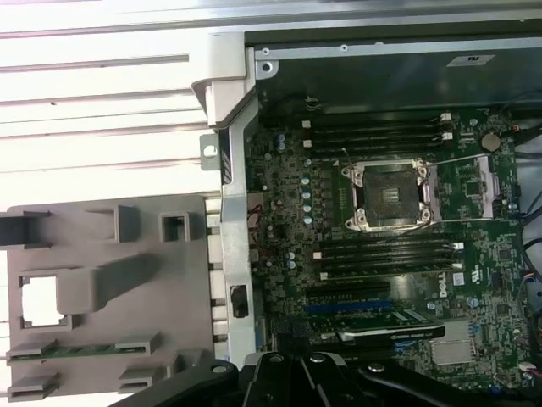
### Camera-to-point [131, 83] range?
About 37.7 cm.

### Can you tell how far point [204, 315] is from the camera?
About 36.5 cm.

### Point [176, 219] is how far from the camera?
About 34.3 cm.

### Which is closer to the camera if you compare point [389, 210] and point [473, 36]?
Point [473, 36].

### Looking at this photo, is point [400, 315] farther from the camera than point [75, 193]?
No.

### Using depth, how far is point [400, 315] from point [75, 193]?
About 36.3 cm.

